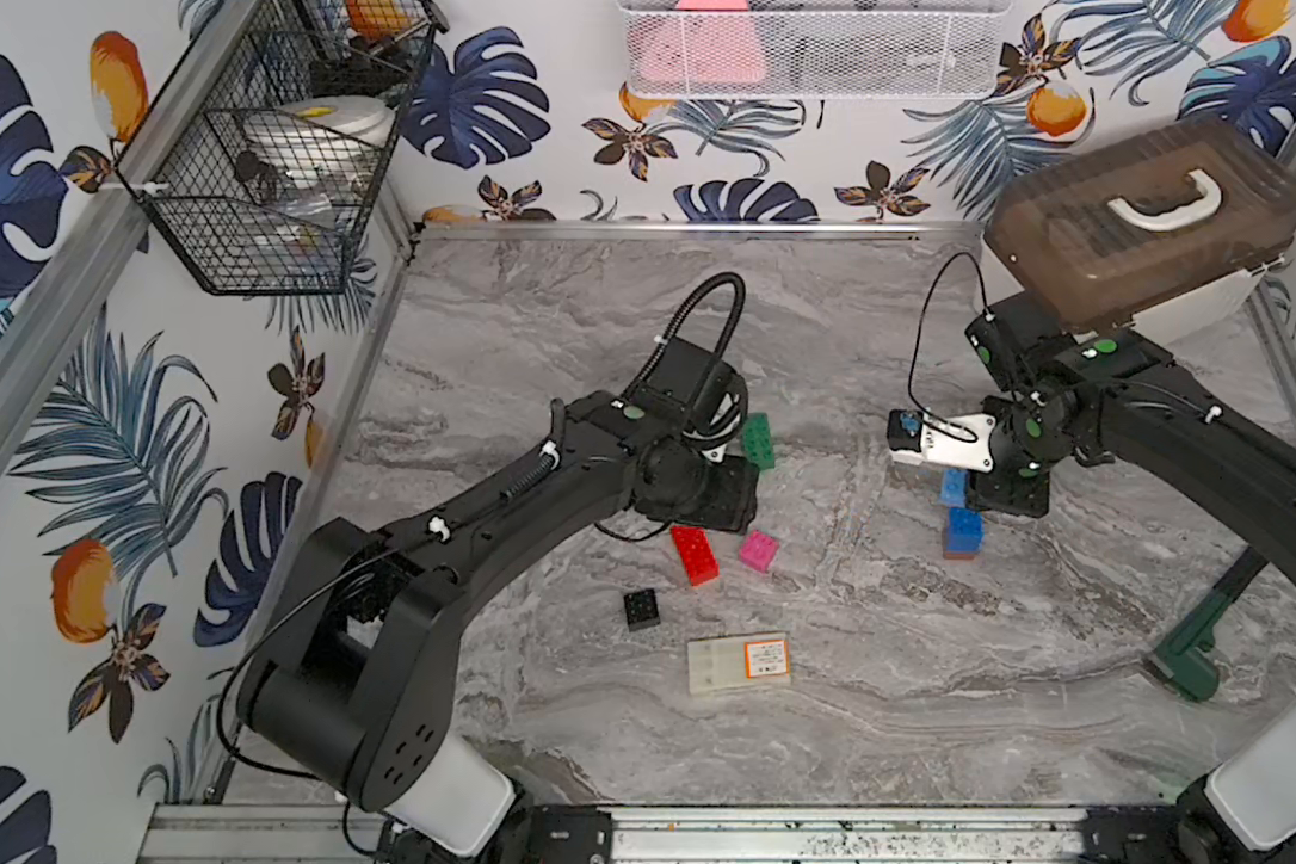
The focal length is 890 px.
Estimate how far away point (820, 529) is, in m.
0.959
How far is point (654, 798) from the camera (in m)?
0.797
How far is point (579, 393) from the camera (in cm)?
107.4
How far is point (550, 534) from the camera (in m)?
0.559
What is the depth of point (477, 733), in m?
0.833
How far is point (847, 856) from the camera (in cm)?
76.8
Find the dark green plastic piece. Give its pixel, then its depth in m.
(1184, 656), 0.857 m
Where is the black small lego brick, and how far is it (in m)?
(642, 608), 0.885 m
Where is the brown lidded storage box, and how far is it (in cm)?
(1100, 234), 94.4 cm
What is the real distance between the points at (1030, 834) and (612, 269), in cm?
80.9
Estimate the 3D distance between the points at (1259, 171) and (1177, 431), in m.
0.574
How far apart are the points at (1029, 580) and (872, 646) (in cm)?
18.1
